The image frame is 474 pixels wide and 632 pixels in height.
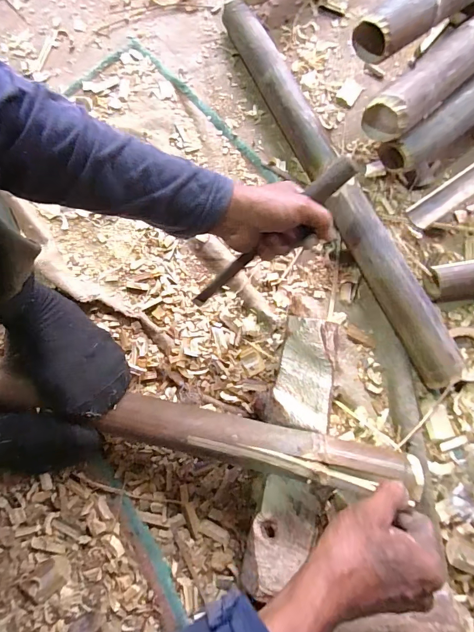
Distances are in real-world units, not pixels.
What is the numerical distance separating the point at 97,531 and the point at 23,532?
0.100 metres

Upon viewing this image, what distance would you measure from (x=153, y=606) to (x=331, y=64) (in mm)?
834

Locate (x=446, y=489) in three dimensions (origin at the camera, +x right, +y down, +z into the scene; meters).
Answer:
(0.265, 0.218, 0.492)

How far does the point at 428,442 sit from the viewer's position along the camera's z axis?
19.46 inches

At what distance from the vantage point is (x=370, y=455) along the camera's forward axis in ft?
1.370

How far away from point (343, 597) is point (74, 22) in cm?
86.1

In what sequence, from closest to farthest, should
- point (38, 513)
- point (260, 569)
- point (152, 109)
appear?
point (260, 569) → point (38, 513) → point (152, 109)

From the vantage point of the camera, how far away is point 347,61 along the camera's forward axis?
58.1 cm

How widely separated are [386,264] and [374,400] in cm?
18.6

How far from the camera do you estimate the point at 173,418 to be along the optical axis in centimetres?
42.9

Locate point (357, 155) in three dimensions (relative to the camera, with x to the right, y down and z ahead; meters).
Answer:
(0.192, -0.261, 0.564)

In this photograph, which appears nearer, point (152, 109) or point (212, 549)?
point (212, 549)

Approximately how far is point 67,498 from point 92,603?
127 millimetres

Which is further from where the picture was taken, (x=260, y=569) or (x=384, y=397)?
(x=384, y=397)

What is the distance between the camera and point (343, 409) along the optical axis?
0.504 meters

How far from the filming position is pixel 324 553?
31.2 cm

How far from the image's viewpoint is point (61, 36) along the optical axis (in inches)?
22.23

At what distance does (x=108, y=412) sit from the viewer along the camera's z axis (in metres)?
0.423

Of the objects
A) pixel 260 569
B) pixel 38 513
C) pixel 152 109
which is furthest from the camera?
pixel 152 109

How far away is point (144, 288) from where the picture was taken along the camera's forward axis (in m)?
0.521

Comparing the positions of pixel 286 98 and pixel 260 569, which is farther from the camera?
pixel 286 98

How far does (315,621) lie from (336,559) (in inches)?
1.69

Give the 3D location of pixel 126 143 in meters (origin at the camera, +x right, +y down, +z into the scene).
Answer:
(-0.099, -0.154, 0.298)
